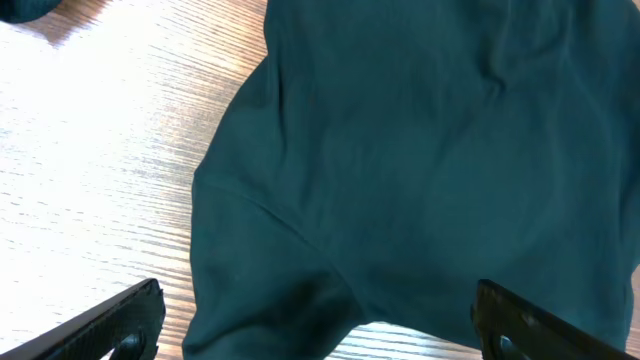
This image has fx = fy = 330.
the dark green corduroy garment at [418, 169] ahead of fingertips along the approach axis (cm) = 19.2
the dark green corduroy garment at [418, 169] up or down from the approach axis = down
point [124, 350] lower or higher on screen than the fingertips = lower
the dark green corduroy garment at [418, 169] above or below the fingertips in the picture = above
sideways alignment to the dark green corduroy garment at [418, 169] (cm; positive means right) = +8.7
